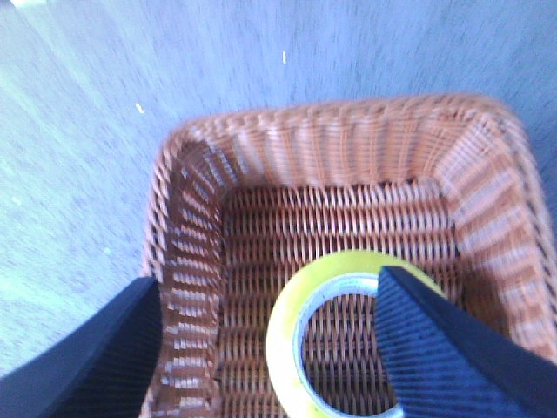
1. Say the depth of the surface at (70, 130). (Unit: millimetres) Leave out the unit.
409
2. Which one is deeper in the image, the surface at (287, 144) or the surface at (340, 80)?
surface at (340, 80)
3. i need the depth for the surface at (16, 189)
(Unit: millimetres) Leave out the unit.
393
